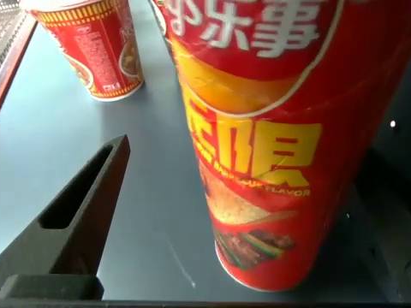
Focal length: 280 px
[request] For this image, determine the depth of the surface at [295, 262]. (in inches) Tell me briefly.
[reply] Looks like 5.0 inches.
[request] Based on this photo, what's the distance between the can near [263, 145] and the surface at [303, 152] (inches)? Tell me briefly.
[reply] ~0.4 inches
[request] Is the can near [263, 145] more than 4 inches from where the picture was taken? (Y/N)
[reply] N
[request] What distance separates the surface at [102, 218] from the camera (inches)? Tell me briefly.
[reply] About 3.7 inches from the camera.
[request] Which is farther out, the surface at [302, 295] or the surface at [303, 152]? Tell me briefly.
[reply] I think the surface at [302, 295].
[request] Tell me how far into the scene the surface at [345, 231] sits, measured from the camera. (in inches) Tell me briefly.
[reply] Maybe 7.0 inches.
